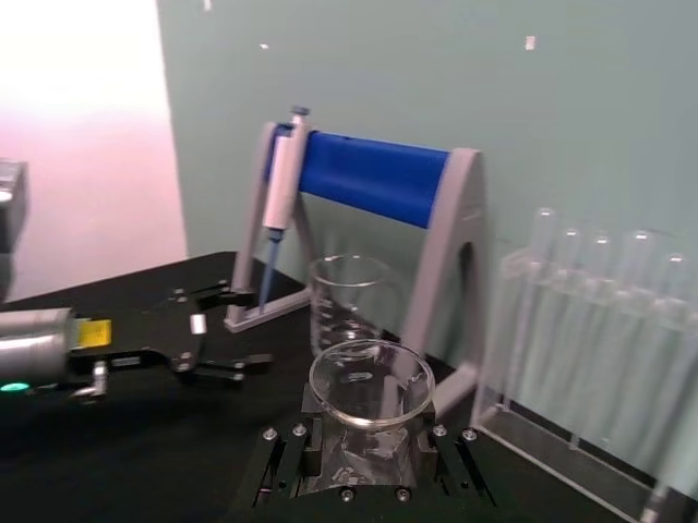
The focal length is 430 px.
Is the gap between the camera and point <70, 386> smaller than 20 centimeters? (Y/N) N.
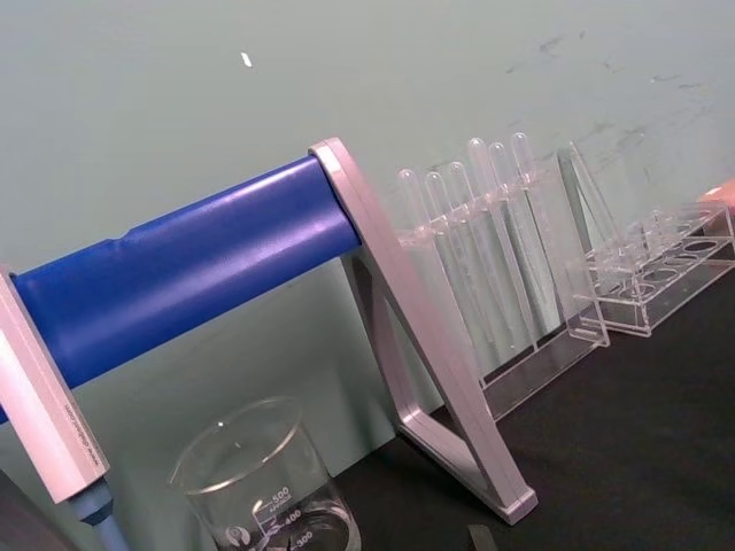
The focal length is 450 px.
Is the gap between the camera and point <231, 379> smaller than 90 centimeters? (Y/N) Y.
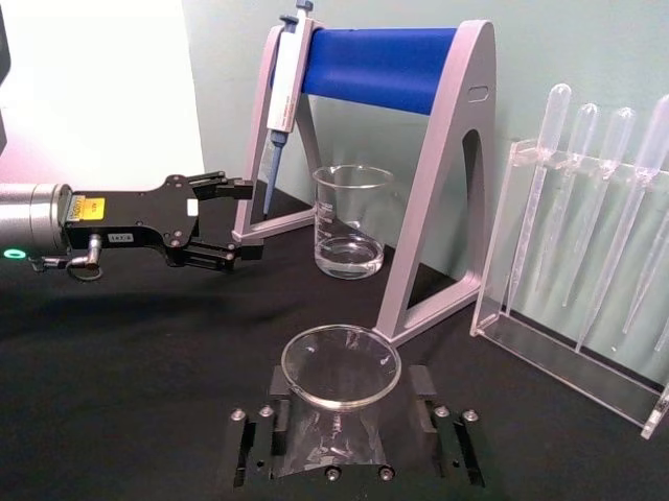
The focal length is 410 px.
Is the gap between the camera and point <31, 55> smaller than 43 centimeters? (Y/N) N.
